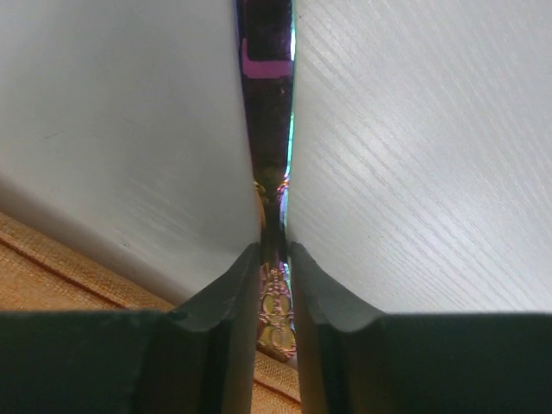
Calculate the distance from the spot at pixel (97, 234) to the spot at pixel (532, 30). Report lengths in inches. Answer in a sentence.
The segment joining the spot at pixel (97, 234) and the spot at pixel (532, 30) has a length of 7.1 in.
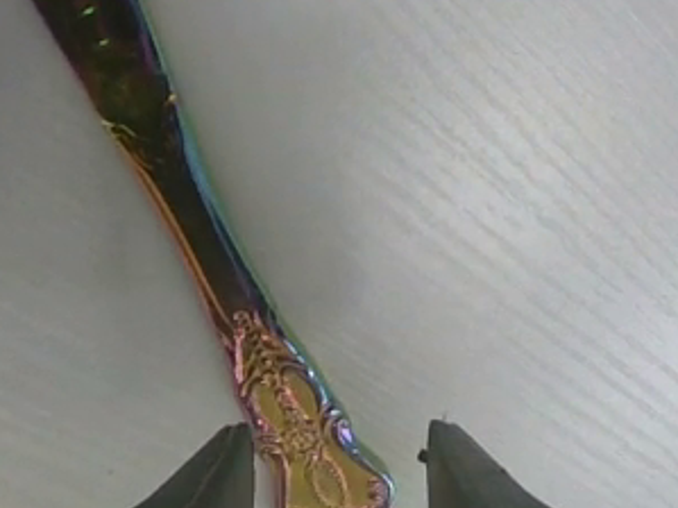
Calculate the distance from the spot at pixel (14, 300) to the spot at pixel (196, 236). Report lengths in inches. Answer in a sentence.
The segment joining the spot at pixel (14, 300) and the spot at pixel (196, 236) has a length of 1.4 in.
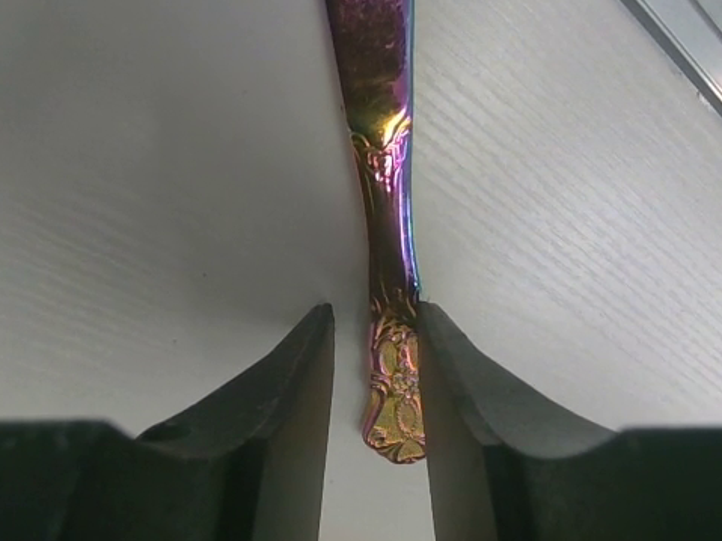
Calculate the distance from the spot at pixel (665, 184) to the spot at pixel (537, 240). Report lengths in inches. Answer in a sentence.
The segment joining the spot at pixel (665, 184) and the spot at pixel (537, 240) has a length of 1.4 in.
